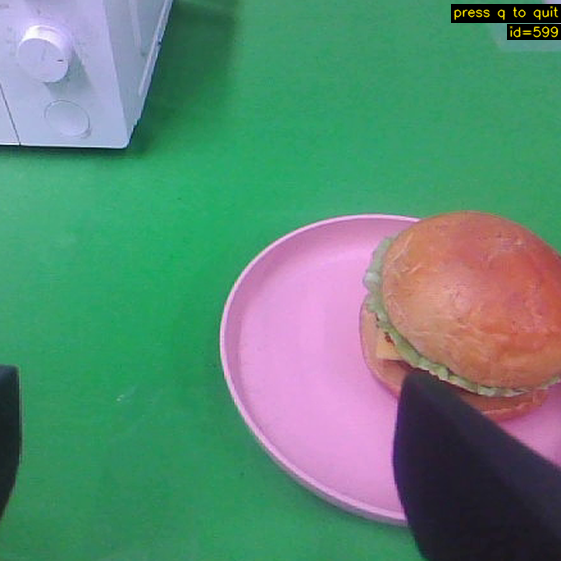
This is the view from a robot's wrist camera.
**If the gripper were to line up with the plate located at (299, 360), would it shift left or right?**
right

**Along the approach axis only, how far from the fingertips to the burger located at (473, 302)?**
~17.6 cm

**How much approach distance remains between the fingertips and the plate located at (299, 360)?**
~24.4 cm

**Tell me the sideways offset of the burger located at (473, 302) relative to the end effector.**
right: 12.8 cm

